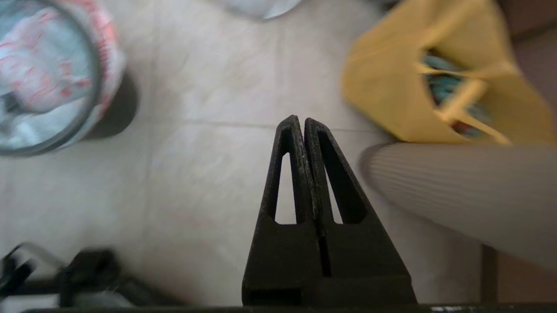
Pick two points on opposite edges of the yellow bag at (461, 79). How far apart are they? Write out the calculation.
Real span ~ 28.6 cm
Opposite edges: (376, 122), (512, 54)
Span in the image = sqrt((512 - 376)**2 + (122 - 54)**2) = 152 px
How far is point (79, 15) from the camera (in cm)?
47.5
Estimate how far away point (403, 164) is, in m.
0.59
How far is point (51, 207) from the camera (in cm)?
71.9
